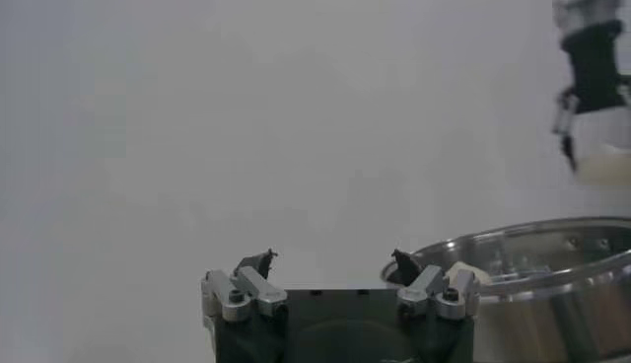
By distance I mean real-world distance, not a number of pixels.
The direct distance between pixel x=87, y=113 and pixel x=98, y=155 works out to 0.09 meters.
From pixel x=184, y=74 to pixel x=516, y=45 it is 0.77 meters.
Along the camera's viewing axis, pixel x=36, y=153 is 0.62 meters out.
